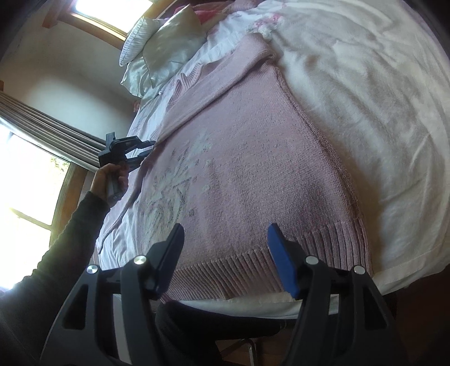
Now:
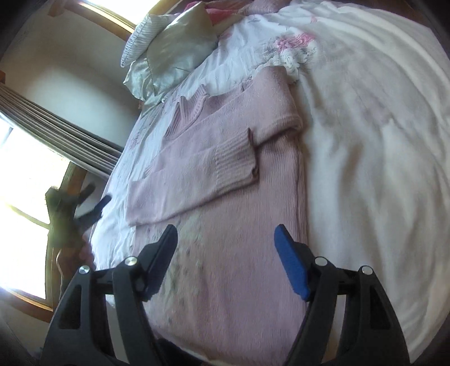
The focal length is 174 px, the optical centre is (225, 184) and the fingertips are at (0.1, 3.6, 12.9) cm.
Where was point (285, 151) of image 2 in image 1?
[267, 69]
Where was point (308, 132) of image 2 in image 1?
[281, 59]
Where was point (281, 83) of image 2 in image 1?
[258, 38]
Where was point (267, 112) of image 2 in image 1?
[250, 54]
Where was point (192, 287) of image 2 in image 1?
[203, 187]
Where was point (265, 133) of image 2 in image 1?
[250, 63]
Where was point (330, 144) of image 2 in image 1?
[295, 57]
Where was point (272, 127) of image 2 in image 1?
[254, 58]
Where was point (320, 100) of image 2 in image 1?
[287, 43]
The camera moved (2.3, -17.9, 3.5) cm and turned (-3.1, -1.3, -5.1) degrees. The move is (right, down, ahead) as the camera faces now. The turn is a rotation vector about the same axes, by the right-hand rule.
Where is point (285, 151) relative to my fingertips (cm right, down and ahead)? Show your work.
Same point in image 1: (267, 69)
Lens distortion: too large to triangulate
Depth by eye ≈ 22.2 cm
Right of the camera ≈ 8.2 cm
Down from the camera ≈ -4.5 cm
Offset = (right, down, depth) - fingertips = (8.2, -4.5, 22.2) - (0.1, 3.6, 12.9) = (8.1, -8.1, 9.3) cm
Between the fingers? no
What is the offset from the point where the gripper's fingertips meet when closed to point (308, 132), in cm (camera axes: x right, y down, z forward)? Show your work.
Same point in image 1: (281, 59)
Lens distortion: too large to triangulate
Depth by eye ≈ 20.6 cm
Right of the camera ≈ 11.0 cm
Down from the camera ≈ -6.9 cm
Offset = (right, down, depth) - fingertips = (11.0, -6.9, 20.6) - (0.1, 3.6, 12.9) = (10.9, -10.5, 7.7) cm
Between the fingers? no
